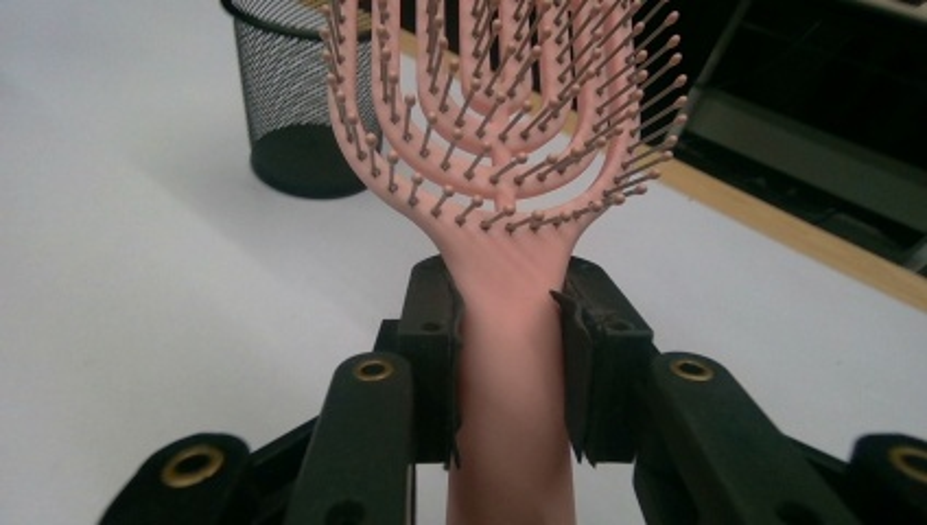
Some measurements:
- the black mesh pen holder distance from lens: 9 in
